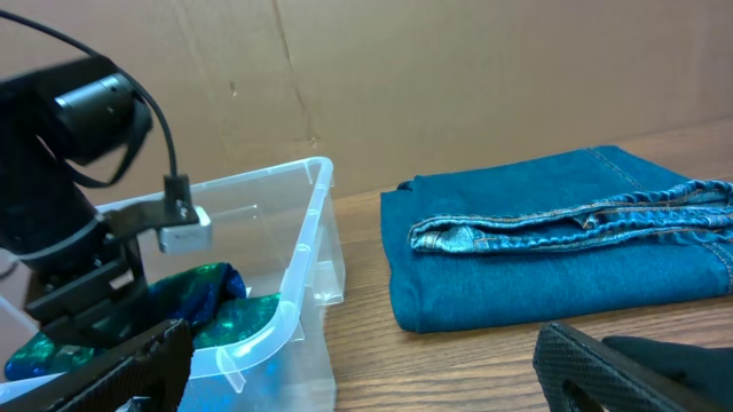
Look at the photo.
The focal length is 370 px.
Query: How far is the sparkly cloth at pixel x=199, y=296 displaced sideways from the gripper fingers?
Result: Left: 13.7 centimeters.
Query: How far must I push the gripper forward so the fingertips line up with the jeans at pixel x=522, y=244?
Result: Roughly 20.7 centimeters.
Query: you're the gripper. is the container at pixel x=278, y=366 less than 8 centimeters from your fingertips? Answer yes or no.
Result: No.
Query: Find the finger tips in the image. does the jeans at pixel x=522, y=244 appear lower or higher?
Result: Higher.
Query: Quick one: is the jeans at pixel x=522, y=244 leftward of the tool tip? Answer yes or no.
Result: No.
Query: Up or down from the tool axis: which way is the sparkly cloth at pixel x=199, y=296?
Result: Down.
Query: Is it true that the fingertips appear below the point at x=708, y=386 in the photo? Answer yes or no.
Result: No.
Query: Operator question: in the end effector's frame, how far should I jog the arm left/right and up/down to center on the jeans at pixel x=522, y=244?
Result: Right: 13.7 centimeters; down: 9.4 centimeters.
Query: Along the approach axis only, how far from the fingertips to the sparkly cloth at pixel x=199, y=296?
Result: Roughly 17.5 centimeters.
